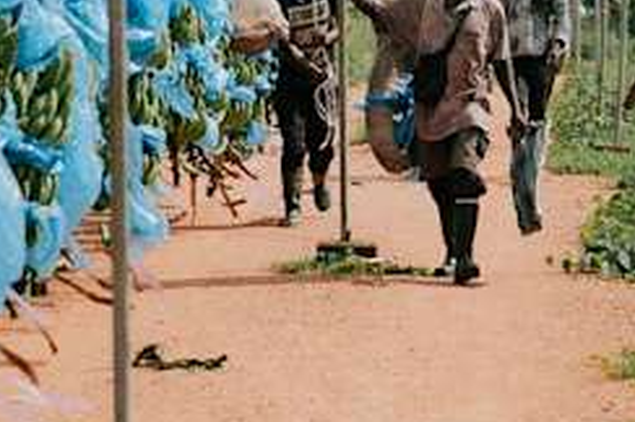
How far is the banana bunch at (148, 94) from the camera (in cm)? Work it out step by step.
Opposite edges: (142, 70), (147, 125)
Physical size ≈ 28.5 cm
Size in pixels = √((147 - 142)² + (125 - 70)²) = 55 px
Focal length ≈ 2180 px
Distance from the camera = focal length × physical size / size in pixels = 2180 × 28.5 / 55 = 1129.6 cm
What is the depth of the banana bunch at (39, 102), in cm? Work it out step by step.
Opposite edges: (55, 53), (55, 144)
Physical size ≈ 35.1 cm
Size in pixels = 144 - 53 = 91 px
Distance from the camera = focal length × physical size / size in pixels = 2180 × 35.1 / 91 = 840.9 cm
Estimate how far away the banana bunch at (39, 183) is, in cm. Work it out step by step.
Opposite edges: (16, 177), (59, 178)
Physical size ≈ 16.2 cm
Size in pixels = √((59 - 16)² + (178 - 177)²) = 43 px
Distance from the camera = focal length × physical size / size in pixels = 2180 × 16.2 / 43 = 821.3 cm
